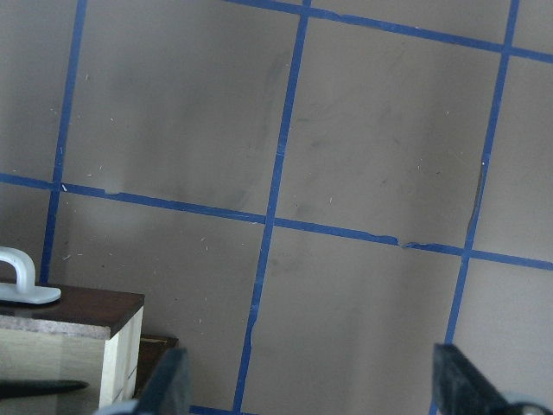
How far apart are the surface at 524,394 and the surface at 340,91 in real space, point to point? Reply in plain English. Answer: About 43.0 cm.
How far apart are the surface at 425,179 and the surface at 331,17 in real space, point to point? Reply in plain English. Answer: About 21.0 cm.
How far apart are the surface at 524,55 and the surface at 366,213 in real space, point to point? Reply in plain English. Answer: About 25.4 cm.
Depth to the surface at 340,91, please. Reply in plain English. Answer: That's 44.9 cm.
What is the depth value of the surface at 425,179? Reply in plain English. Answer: It's roughly 46.2 cm from the lens.
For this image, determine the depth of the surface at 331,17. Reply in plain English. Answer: Depth: 44.2 cm.
